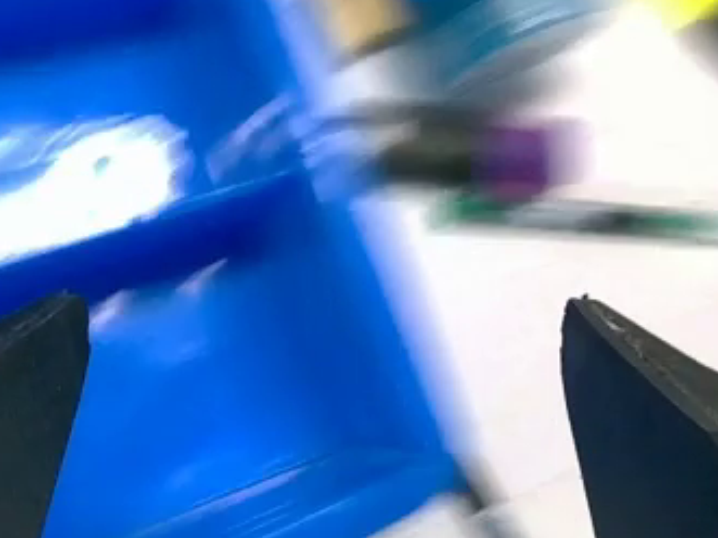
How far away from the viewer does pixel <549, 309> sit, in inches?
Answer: 12.7 inches.
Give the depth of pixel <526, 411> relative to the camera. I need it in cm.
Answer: 31.1 centimeters.
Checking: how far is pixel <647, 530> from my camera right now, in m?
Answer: 0.108 meters.
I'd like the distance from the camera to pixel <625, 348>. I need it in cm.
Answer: 11.7 centimeters.
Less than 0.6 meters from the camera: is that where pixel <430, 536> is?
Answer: Yes.
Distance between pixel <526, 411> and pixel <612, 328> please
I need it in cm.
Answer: 19.2 centimeters.
